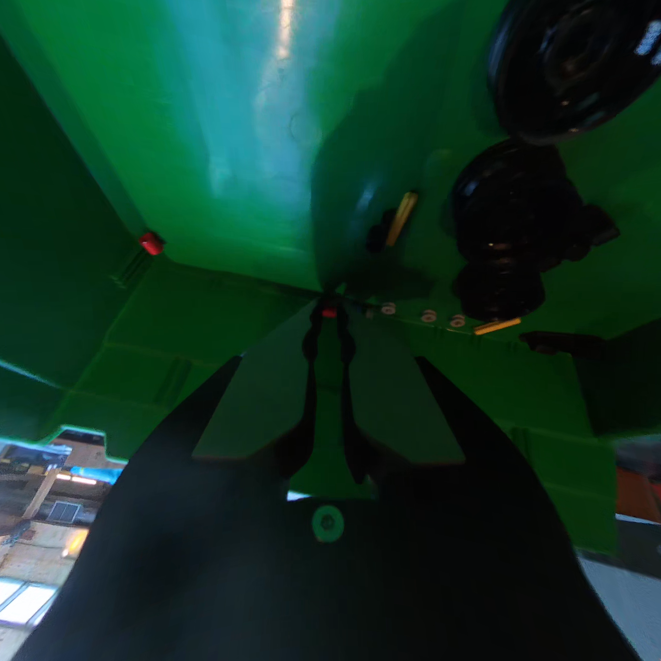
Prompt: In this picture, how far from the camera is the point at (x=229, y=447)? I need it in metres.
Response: 0.067 metres

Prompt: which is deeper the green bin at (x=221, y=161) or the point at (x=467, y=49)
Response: the green bin at (x=221, y=161)

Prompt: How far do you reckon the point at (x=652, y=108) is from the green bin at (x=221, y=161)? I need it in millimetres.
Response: 123 millimetres

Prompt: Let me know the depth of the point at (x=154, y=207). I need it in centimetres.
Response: 12.3 centimetres

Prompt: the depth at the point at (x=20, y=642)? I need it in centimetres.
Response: 312.5 centimetres

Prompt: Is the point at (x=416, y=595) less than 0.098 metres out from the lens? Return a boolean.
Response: true

